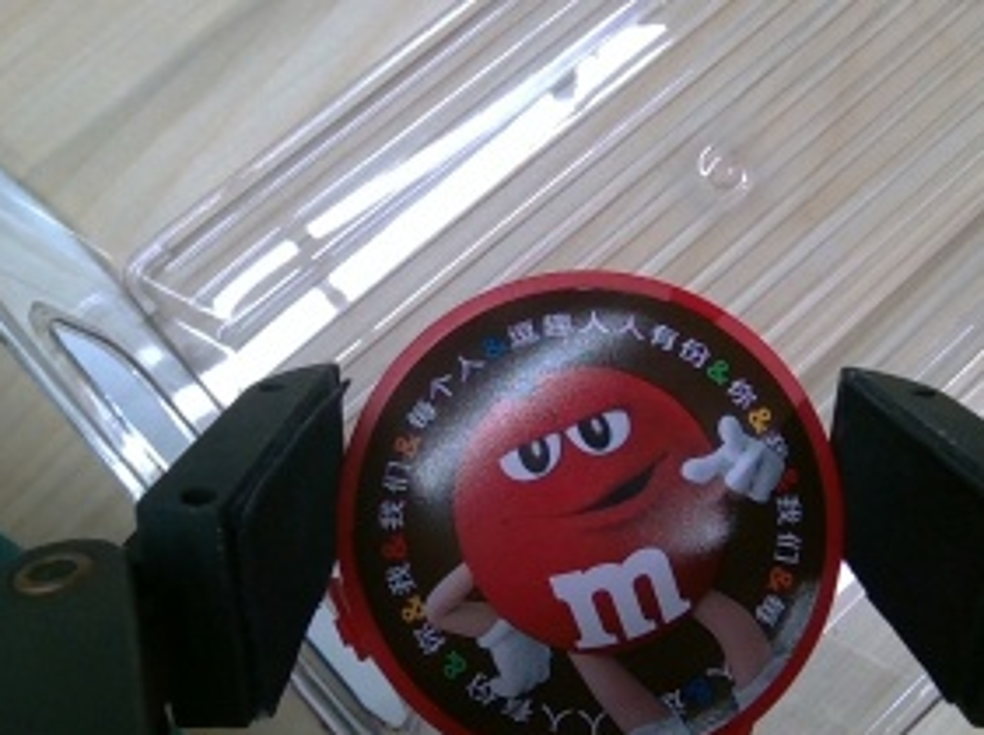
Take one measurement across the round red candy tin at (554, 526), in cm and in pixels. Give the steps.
True size ≈ 5.7 cm
Edges: (341, 526), (838, 526)
Size in the image = 838 − 341 = 497 px
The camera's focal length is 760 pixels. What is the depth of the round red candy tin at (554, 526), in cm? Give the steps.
Depth = focal length × true size ÷ size in the image = 760 × 5.7 ÷ 497 = 8.7 cm
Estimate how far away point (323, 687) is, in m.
0.169
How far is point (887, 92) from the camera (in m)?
0.194
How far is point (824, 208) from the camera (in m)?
0.189
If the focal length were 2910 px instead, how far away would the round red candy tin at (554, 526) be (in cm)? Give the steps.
Depth = focal length × true size ÷ size in the image = 2910 × 5.7 ÷ 497 = 33.4 cm
